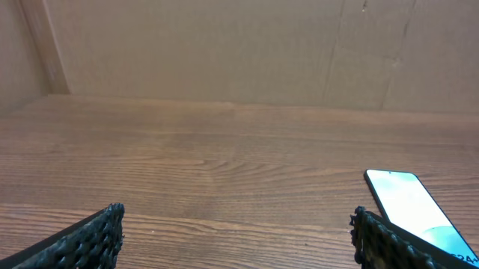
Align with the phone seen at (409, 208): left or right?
right
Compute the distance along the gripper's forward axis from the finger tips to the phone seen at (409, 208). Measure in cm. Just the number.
16.8
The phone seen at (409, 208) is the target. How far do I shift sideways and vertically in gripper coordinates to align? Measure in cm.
right by 22.0, then down by 15.1
